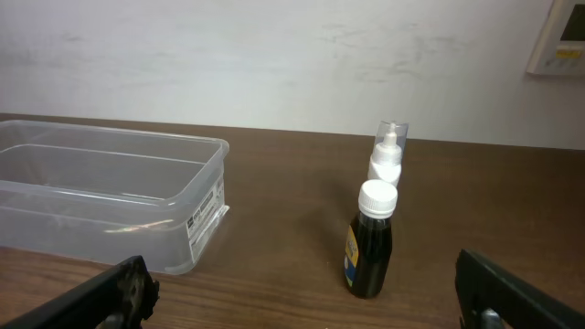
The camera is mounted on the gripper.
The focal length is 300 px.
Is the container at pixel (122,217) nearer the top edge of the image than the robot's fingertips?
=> Yes
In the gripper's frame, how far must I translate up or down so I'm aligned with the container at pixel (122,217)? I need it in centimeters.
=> Down: 8.1 centimeters
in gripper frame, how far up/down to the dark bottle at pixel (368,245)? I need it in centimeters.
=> Down: 9.6 centimeters
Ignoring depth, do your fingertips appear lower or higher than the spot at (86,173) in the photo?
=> Lower
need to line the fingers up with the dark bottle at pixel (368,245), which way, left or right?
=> Right
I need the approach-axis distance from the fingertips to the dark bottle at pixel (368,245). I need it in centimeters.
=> 12.8 centimeters
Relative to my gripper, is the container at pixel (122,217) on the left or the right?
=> Left
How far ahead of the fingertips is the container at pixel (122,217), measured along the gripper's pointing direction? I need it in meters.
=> 0.145 meters
